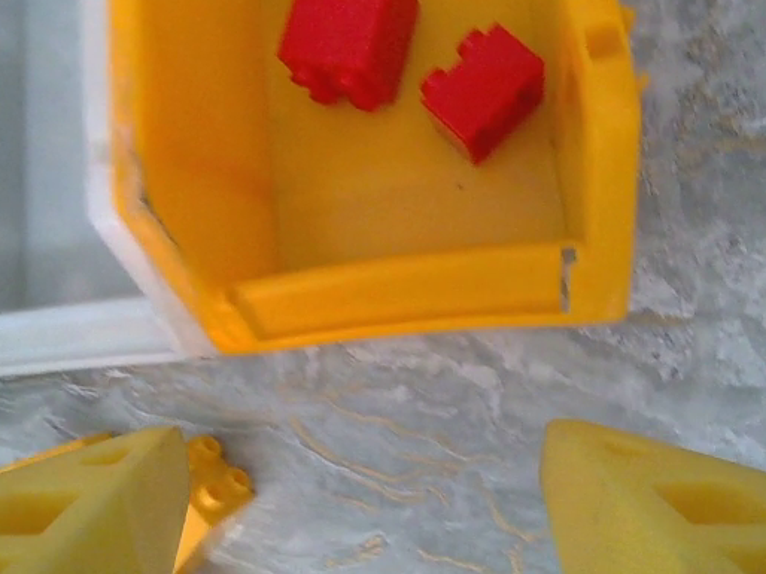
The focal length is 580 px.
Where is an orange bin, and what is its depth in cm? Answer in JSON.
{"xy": [580, 97], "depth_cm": 12.0}
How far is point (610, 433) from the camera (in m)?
0.084
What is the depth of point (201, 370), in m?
0.222
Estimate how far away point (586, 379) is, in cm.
18.2
